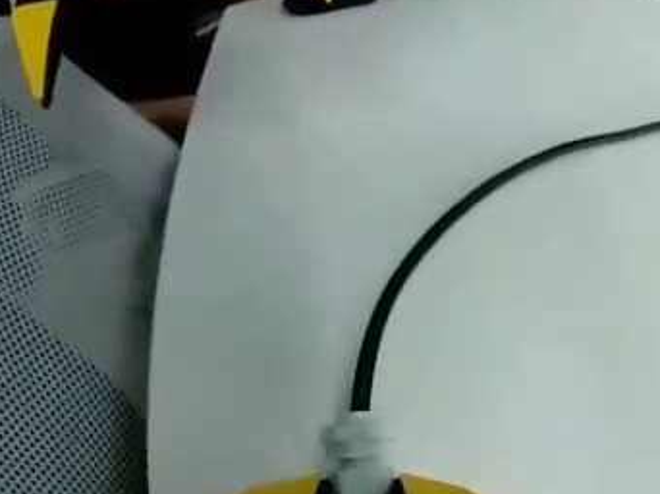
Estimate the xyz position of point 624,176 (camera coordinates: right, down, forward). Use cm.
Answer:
(17.0, -4.5, 19.1)

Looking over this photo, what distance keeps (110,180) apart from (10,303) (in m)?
0.10

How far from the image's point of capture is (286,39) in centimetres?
33.6

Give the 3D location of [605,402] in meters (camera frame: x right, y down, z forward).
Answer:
(0.110, 0.060, 0.128)

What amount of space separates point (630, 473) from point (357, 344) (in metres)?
0.13

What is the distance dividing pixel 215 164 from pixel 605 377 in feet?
0.79

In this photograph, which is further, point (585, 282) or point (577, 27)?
point (577, 27)

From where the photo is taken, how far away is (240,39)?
0.36 meters

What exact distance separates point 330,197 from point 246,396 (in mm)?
108

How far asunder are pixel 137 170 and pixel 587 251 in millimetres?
264

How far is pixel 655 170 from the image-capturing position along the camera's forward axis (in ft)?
0.62

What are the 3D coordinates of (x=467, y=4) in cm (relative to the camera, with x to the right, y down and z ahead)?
(13.3, -24.4, 33.8)

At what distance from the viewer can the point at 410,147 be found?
0.740ft

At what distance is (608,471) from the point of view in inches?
4.41

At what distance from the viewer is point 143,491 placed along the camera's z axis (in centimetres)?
16.7

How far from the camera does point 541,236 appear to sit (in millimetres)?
178

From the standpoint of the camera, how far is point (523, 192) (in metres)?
0.19

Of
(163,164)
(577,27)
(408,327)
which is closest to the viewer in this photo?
(408,327)

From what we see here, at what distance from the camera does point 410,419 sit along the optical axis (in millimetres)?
142

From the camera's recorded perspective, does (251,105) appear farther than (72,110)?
Yes

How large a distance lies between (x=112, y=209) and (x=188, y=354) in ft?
0.36

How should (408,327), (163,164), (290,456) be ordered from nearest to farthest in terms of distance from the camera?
(290,456) → (408,327) → (163,164)

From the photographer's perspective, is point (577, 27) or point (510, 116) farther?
point (577, 27)
